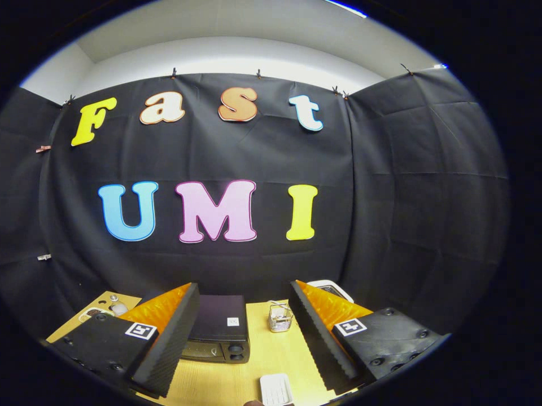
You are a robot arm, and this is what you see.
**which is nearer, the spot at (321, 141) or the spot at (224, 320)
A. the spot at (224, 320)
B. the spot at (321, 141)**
A. the spot at (224, 320)

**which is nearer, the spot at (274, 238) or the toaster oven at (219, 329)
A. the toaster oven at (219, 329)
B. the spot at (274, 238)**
A. the toaster oven at (219, 329)

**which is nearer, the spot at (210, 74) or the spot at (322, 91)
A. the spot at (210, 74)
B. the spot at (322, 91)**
A. the spot at (210, 74)

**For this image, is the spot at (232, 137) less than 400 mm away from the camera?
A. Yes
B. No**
B. No

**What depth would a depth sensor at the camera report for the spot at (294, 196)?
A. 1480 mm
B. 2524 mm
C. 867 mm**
C. 867 mm

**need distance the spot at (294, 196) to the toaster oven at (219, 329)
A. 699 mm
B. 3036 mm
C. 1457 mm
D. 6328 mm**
A. 699 mm

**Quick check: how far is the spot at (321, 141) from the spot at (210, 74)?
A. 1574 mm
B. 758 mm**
B. 758 mm

